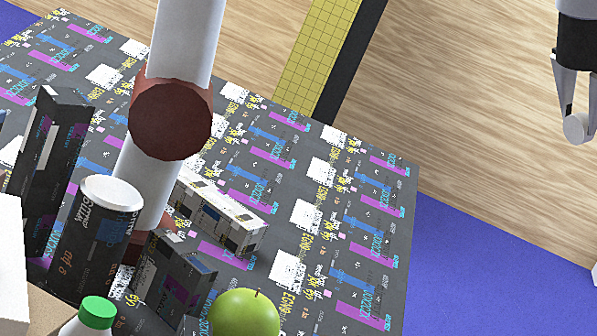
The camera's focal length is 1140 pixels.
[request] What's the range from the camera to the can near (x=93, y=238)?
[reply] 1.107 metres
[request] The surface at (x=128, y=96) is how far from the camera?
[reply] 1.689 metres
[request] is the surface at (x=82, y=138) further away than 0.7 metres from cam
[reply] yep
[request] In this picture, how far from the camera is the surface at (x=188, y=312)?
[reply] 1.165 metres
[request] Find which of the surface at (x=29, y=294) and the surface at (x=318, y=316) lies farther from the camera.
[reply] the surface at (x=318, y=316)
